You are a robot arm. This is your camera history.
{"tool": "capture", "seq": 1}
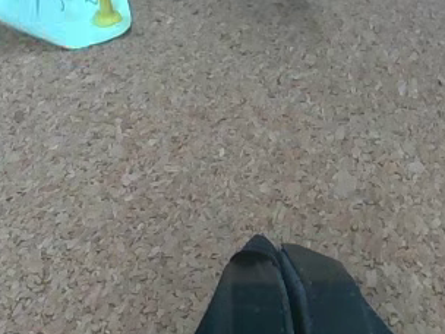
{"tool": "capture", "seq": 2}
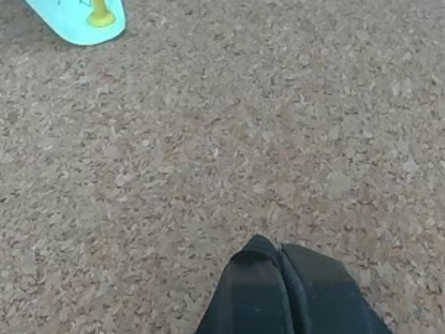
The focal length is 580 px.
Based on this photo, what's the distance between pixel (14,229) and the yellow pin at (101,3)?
3.1 in
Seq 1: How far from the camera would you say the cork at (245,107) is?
5.6 in
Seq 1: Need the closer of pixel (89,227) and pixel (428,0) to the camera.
Pixel (89,227)
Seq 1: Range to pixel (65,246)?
4.6 in
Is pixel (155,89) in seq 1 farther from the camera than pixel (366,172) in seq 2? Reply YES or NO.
YES
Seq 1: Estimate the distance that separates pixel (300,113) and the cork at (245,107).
0.5 in
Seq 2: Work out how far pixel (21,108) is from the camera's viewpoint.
5.9 in
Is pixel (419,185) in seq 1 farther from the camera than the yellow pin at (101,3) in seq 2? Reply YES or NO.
NO
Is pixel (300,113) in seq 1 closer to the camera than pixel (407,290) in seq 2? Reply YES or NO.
NO
